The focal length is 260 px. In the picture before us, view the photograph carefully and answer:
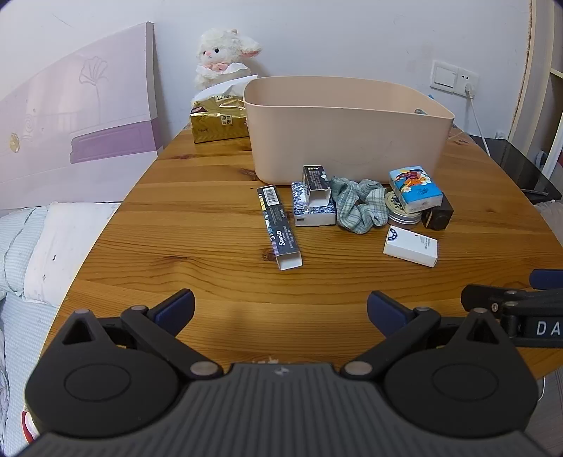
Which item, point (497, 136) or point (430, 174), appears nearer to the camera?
point (430, 174)

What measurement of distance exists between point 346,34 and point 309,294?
668mm

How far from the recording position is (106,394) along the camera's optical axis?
0.04 m

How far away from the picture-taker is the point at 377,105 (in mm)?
452

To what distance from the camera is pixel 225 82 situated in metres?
0.48

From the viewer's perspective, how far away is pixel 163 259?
27.2 cm

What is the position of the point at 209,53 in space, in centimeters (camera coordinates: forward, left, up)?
(49.9, 17.0, 41.0)

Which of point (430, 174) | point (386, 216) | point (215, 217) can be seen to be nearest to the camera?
point (386, 216)

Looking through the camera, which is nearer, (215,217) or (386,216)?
(386,216)

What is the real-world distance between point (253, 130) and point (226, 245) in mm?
143

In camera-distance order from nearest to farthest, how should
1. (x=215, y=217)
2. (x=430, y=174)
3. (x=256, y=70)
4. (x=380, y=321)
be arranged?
(x=380, y=321) → (x=215, y=217) → (x=430, y=174) → (x=256, y=70)

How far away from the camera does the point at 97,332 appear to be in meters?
0.07

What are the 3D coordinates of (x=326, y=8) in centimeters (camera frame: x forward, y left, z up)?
(49.4, -11.5, 57.2)

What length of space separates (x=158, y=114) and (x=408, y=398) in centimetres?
88.1

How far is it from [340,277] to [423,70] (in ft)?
2.31

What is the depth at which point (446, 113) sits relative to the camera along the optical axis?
31.3cm

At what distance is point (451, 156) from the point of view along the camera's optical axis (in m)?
0.46

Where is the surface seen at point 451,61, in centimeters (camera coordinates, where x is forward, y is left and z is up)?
(54.3, -50.5, 50.1)

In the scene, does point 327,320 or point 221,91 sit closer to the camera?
point 327,320

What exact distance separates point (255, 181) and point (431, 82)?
0.65 m

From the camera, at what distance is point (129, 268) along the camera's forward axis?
261mm

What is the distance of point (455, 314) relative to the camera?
21.1cm

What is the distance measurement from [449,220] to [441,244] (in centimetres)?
3.4
